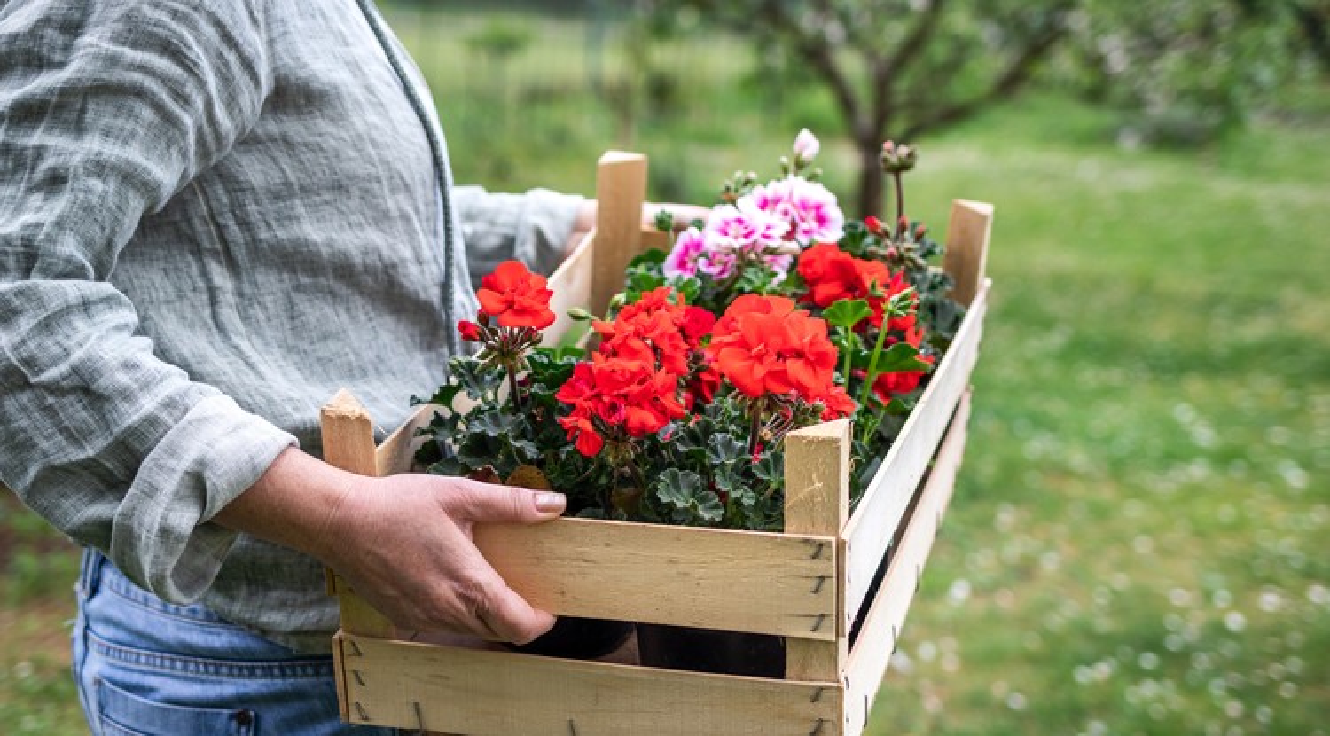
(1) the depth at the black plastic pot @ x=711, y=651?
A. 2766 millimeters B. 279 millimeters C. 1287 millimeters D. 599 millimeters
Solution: C
